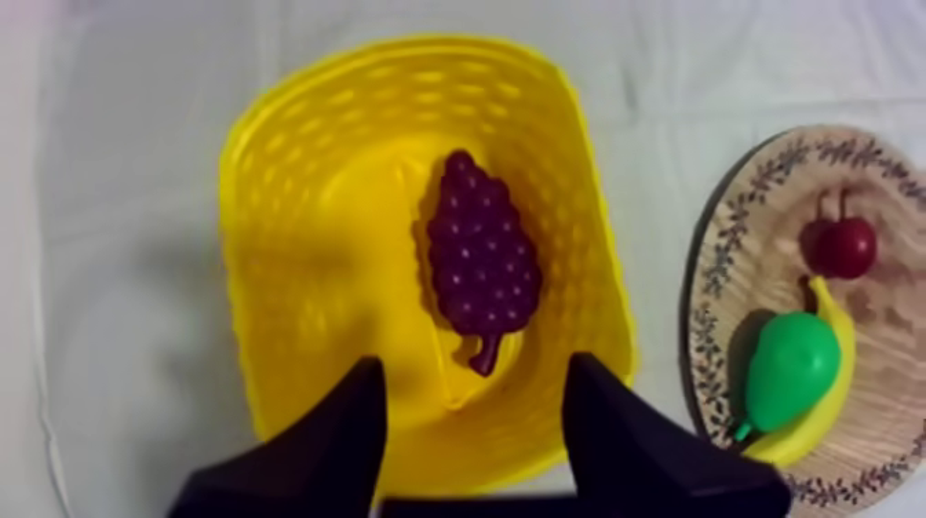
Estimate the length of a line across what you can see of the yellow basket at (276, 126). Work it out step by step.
Physical size ≈ 18.9 cm
Edges: (232, 312), (610, 228)
Apparent size = sqrt((610 - 232)^2 + (312 - 228)^2) = 387 px
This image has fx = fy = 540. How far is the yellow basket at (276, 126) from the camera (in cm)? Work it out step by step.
Distance = focal length * physical size / apparent size = 540 * 18.9 / 387 = 26.4 cm
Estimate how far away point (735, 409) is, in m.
0.338
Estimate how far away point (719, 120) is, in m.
0.369
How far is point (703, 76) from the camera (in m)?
0.372
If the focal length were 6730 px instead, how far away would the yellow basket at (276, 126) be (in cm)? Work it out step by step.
Distance = focal length * physical size / apparent size = 6730 * 18.9 / 387 = 328.7 cm
